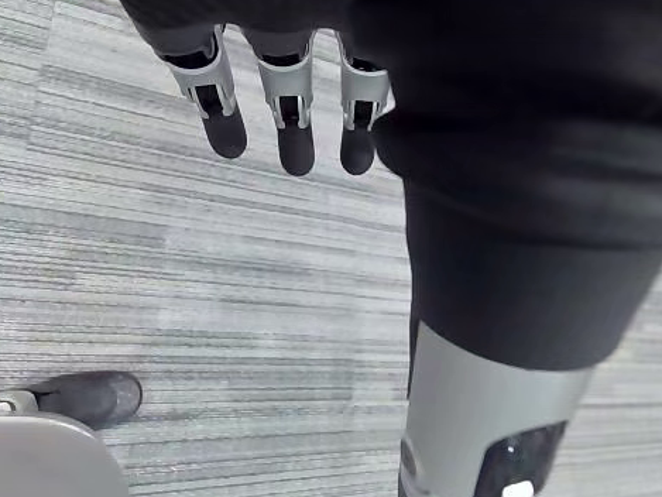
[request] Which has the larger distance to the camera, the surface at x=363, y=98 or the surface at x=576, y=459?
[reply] the surface at x=576, y=459
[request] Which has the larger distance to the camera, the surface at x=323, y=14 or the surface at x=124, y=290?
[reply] the surface at x=124, y=290
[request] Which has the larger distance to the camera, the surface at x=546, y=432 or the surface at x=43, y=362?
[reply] the surface at x=43, y=362
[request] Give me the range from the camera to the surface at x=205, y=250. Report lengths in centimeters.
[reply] approximately 58.9 cm
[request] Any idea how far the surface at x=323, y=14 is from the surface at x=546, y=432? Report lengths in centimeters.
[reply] approximately 8.6 cm
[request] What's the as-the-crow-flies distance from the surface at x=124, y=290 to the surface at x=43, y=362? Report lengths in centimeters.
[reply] approximately 10.9 cm
